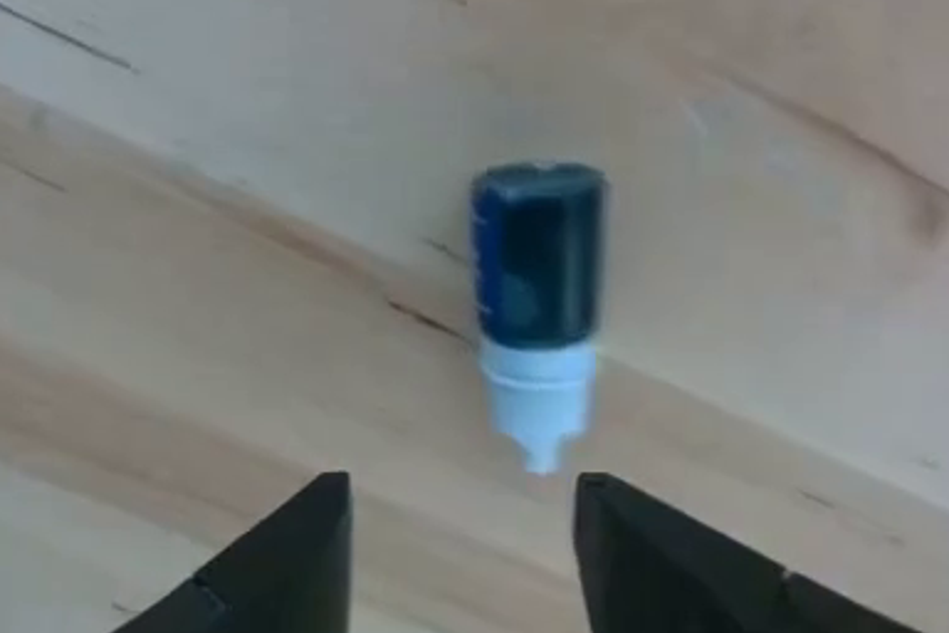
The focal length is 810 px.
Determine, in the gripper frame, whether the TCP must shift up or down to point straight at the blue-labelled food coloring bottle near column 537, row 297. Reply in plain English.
In the gripper frame, the vertical direction toward the blue-labelled food coloring bottle near column 537, row 297 is up.
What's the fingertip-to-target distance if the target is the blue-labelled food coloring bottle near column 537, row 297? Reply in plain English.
The gap between the jaw tips and the blue-labelled food coloring bottle near column 537, row 297 is about 0.033 meters.
